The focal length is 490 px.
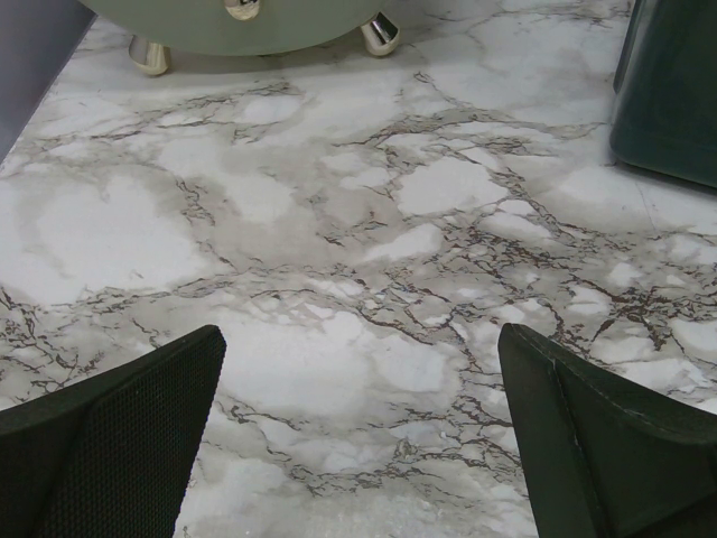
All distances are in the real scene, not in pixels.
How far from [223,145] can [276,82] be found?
0.062 metres

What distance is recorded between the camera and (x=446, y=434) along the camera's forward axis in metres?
0.191

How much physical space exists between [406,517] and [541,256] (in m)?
0.134

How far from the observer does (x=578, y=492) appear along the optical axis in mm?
91

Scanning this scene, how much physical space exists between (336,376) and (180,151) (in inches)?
6.77

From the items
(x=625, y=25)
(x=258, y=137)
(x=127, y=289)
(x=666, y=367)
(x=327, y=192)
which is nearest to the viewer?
(x=666, y=367)

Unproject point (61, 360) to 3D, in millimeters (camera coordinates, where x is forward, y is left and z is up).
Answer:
(225, 134, -41)

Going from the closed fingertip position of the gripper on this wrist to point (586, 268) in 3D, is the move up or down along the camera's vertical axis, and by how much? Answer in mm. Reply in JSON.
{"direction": "up", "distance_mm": 21}

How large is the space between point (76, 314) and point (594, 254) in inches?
9.88

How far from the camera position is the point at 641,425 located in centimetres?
7.1

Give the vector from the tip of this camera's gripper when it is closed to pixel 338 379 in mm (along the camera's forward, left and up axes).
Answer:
(58, 9, -27)

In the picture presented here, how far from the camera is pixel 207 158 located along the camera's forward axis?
0.945ft

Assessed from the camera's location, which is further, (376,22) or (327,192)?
(376,22)

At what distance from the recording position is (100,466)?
0.283ft

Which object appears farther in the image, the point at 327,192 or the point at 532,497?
the point at 327,192

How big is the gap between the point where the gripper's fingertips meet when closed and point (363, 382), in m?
0.063

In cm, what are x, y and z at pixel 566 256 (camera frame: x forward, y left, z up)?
(23.1, -10.1, 0.6)

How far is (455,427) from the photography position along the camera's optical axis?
19.2 cm

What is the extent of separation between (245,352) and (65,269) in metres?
0.111

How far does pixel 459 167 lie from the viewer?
0.880ft

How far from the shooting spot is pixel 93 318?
23.5cm

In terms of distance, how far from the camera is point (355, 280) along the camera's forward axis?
0.234 metres

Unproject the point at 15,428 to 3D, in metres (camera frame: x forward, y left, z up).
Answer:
(0.074, 0.051, -0.024)

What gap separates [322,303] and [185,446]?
0.112m

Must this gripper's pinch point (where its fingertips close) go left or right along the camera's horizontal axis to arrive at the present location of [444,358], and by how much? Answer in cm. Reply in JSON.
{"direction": "right", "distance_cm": 3.7}

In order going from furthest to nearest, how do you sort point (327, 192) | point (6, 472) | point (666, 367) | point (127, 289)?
point (327, 192) → point (127, 289) → point (666, 367) → point (6, 472)

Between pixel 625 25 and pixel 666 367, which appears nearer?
pixel 666 367
